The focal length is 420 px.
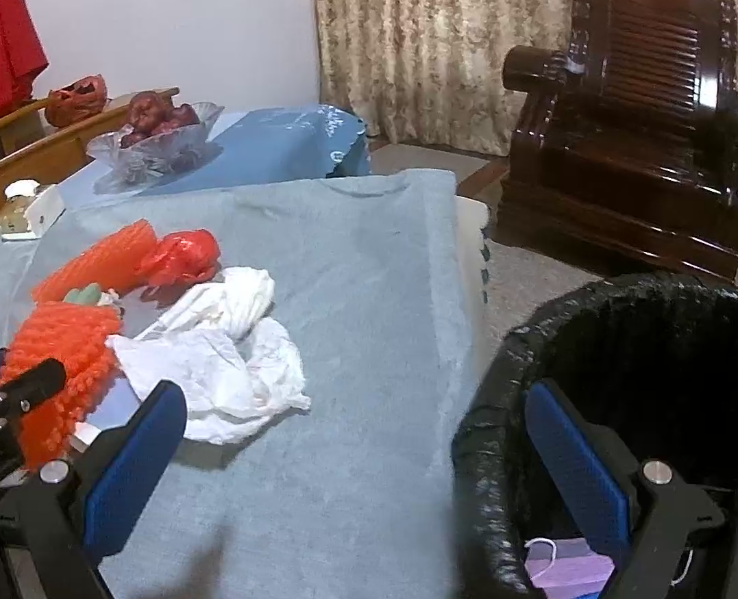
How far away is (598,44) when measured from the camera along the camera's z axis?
121.4 cm

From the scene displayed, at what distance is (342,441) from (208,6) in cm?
213.9

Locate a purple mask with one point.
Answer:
(564,571)

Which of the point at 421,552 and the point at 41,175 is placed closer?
the point at 421,552

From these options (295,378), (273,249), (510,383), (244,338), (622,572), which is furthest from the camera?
(273,249)

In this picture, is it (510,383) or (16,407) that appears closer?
(16,407)

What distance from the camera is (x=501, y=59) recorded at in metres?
1.697

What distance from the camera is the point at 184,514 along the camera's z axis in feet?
0.628

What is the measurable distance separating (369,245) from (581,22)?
1.540 m

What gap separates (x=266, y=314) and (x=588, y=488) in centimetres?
27.9

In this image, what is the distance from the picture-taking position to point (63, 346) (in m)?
0.188

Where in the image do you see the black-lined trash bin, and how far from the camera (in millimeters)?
(691,437), 292 millimeters

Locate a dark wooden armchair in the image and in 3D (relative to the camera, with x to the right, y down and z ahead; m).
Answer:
(636,163), at (0.743, -0.358, 0.944)

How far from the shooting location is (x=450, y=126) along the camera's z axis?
204.7 cm

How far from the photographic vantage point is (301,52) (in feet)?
7.022

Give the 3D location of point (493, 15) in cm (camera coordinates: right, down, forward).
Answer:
(60.2, -132.2, 158.4)

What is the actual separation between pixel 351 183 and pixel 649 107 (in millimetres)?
1398

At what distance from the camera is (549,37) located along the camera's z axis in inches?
58.06

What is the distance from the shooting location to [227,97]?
189.0 cm

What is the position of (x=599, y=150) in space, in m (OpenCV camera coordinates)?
(0.671, -0.418, 1.027)
